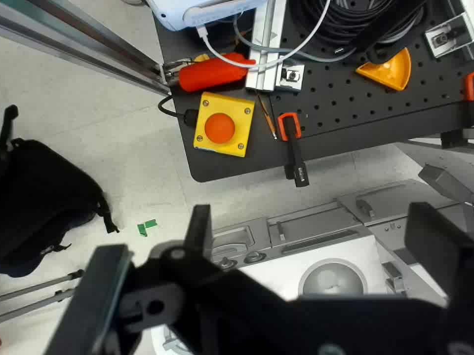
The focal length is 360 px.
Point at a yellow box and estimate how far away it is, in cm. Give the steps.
Pixel: (241, 124)
Endpoints: (217, 153), (228, 96)
Size in pixels = sqrt((228 - 217)^2 + (153 - 96)^2) = 58 px
Actual size: about 7.8 cm
Distance = focal length * actual size / size in pixels = 360 * 7.8 / 58 = 48.4 cm
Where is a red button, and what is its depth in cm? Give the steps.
Pixel: (219, 128)
Endpoints: (209, 117), (230, 139)
Size in pixels = sqrt((230 - 209)^2 + (139 - 117)^2) = 30 px
Actual size: about 3.9 cm
Distance = focal length * actual size / size in pixels = 360 * 3.9 / 30 = 46.8 cm
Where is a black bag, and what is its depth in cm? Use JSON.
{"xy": [24, 207], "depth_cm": 112.5}
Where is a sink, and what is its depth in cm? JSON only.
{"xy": [337, 278], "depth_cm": 86.9}
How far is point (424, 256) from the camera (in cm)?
14.6
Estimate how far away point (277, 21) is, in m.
0.472
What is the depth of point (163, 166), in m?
1.332
